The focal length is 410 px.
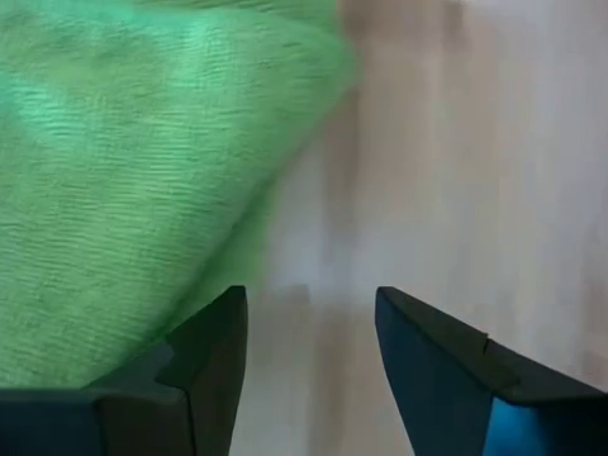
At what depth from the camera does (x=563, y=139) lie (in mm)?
182

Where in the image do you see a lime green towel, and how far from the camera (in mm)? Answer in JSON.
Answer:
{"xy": [58, 190], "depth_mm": 99}

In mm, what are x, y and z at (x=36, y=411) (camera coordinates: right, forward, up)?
(-23, 34, -16)

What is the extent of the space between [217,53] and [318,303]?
0.294 feet

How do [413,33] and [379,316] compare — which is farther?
[413,33]

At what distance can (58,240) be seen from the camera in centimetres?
9.7

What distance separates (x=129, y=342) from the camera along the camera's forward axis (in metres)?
0.099

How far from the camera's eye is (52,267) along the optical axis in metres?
0.096

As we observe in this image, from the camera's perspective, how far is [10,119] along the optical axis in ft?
0.329

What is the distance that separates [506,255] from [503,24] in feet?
0.326

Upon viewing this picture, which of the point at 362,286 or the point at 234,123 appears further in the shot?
the point at 362,286

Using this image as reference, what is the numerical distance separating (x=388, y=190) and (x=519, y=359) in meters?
0.099

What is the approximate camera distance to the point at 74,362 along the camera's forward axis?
93 millimetres

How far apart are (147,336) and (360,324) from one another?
7.9 cm

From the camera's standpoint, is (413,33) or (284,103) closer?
(284,103)

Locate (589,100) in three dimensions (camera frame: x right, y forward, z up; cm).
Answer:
(12.4, 18.7, 5.6)

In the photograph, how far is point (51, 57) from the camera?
0.336 feet

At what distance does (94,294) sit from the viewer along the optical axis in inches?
3.80
